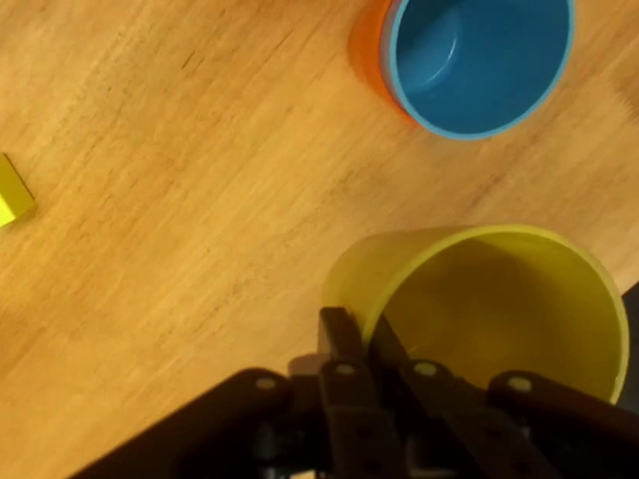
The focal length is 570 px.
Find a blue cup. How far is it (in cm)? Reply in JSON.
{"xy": [471, 69], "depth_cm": 29.8}
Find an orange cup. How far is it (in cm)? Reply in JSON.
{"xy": [368, 55], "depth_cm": 27.0}
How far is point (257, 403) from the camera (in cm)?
11.3
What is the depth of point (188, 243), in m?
0.365
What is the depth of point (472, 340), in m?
0.217
